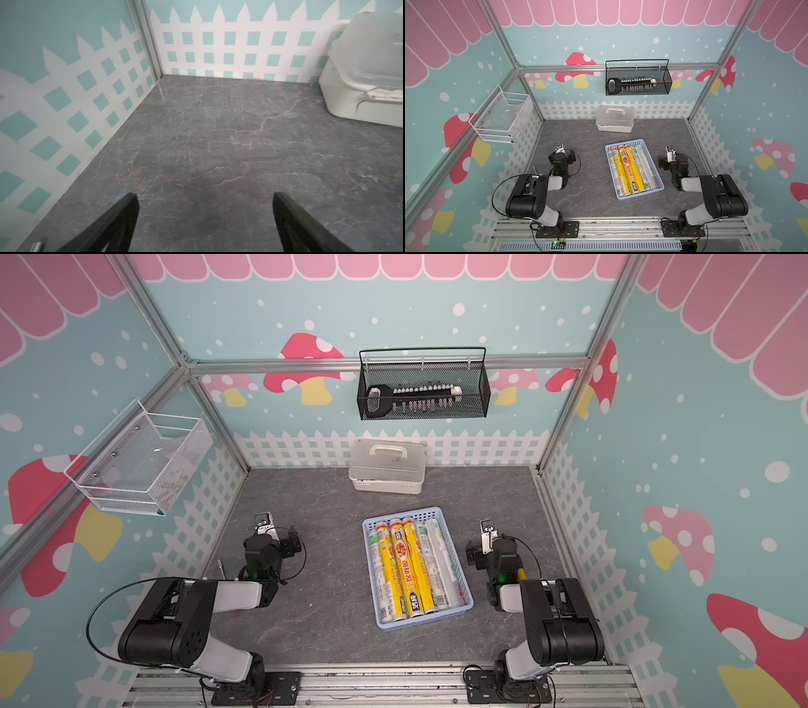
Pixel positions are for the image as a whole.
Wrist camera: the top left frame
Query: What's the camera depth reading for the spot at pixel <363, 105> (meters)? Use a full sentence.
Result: The spot at pixel <363, 105> is at a depth of 0.247 metres.
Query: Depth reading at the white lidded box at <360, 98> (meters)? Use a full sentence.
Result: Along the camera's viewing axis, the white lidded box at <360, 98> is 0.240 metres out.
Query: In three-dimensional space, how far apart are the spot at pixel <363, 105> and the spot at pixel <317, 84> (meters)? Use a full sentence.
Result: The real-world distance between the spot at pixel <363, 105> and the spot at pixel <317, 84> is approximately 0.129 metres.
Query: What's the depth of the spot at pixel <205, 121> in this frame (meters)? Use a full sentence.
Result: The spot at pixel <205, 121> lies at roughly 0.300 metres from the camera.
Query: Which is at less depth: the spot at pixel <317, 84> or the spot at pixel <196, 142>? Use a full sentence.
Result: For the spot at pixel <317, 84> versus the spot at pixel <196, 142>, closer to the camera is the spot at pixel <196, 142>.
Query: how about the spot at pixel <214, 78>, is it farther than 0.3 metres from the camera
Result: Yes
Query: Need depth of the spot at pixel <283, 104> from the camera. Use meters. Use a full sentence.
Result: The z-distance from the camera to the spot at pixel <283, 104> is 0.315 metres.
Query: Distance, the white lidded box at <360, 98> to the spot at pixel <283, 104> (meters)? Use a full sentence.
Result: The distance of the white lidded box at <360, 98> from the spot at pixel <283, 104> is about 0.116 metres.
